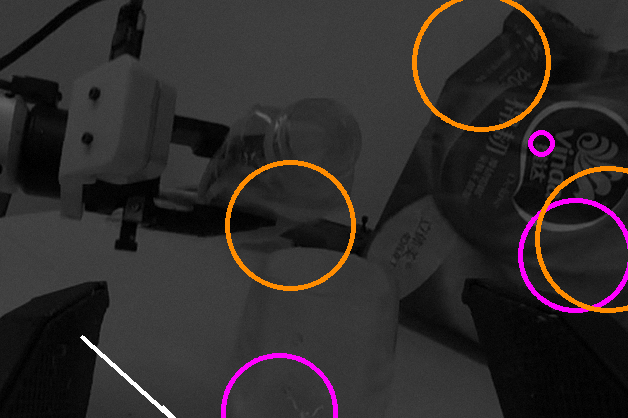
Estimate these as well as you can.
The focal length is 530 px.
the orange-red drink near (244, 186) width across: 2.5 inches
